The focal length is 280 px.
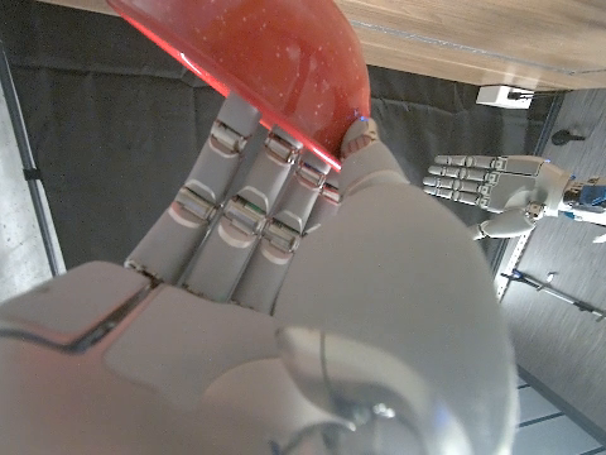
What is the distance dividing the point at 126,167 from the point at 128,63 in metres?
0.220

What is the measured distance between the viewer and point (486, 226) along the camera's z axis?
49.3 centimetres

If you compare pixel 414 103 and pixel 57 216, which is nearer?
pixel 57 216

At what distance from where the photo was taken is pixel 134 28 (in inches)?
23.57

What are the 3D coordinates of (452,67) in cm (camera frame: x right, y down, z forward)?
(36.3, -36.1, 74.0)

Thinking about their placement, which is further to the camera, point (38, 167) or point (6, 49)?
point (38, 167)

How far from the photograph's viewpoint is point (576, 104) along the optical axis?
181.1cm

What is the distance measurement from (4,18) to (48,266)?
20.83 inches

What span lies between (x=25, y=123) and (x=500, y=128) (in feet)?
4.488

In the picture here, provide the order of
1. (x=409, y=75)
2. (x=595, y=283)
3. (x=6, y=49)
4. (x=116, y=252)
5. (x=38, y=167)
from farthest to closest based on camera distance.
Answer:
(x=595, y=283)
(x=409, y=75)
(x=116, y=252)
(x=38, y=167)
(x=6, y=49)

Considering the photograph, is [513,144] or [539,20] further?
[513,144]

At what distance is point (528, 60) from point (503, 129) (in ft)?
1.545

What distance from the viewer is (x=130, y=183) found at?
27.66 inches

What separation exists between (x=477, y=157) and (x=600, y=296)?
6.115 ft

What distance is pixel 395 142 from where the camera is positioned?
2.968 ft

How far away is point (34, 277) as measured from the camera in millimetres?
707

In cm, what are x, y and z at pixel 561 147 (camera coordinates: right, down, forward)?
(155.7, -44.6, 188.0)

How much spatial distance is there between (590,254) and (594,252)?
2.1 cm

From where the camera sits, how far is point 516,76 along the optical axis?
30.34 inches

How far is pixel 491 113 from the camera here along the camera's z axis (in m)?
0.994

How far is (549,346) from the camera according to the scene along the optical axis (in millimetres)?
1941

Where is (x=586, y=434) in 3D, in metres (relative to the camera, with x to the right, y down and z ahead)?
(1.626, 1.108, 1.748)

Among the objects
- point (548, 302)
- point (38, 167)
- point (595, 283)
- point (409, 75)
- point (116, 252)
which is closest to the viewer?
point (38, 167)
